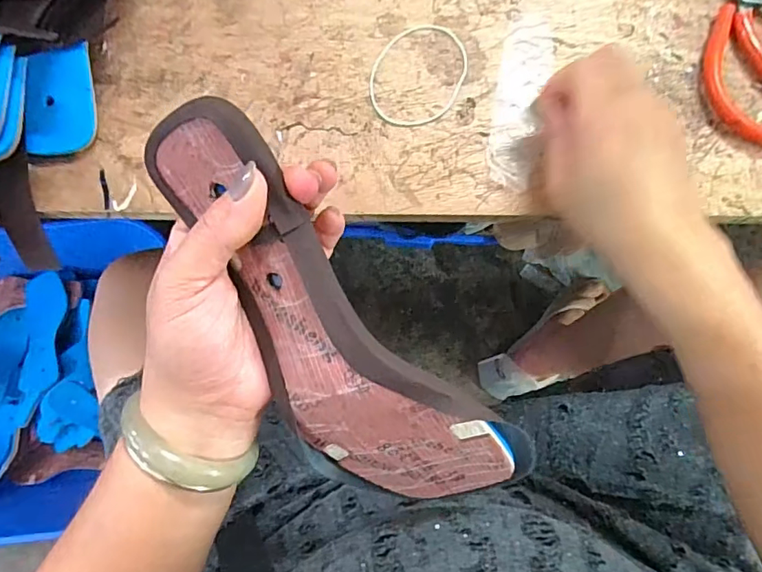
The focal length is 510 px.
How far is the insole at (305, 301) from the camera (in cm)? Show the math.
Opposite edges: (151, 131), (467, 493)
Actual size ~ 23.0 cm
Size in pixels = sqrt((467 - 151)**2 + (493 - 131)**2) = 481 px
Depth = focal length * actual size / size in pixels = 510 * 23.0 / 481 = 24.4 cm
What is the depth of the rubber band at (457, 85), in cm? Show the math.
Opposite edges: (418, 25), (418, 126)
Actual size ~ 6.9 cm
Size in pixels = 126 - 25 = 101 px
Depth = focal length * actual size / size in pixels = 510 * 6.9 / 101 = 34.8 cm
